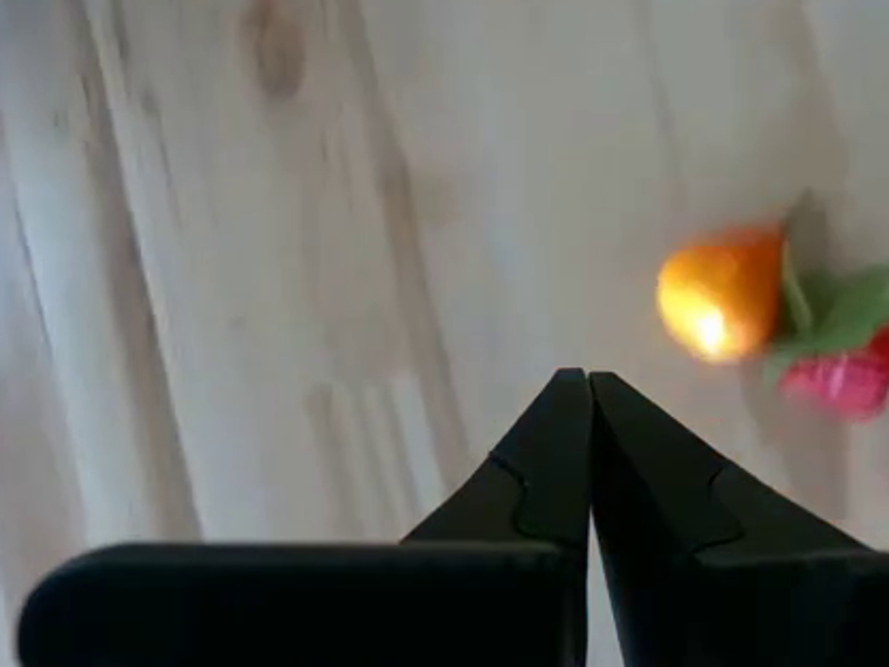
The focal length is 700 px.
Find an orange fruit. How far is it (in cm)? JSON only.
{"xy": [723, 274], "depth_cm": 16.9}
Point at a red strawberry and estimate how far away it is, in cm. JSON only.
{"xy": [847, 377], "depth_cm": 16.4}
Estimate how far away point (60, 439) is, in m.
0.24
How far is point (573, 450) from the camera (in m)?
0.08
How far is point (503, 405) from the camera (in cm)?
20.7
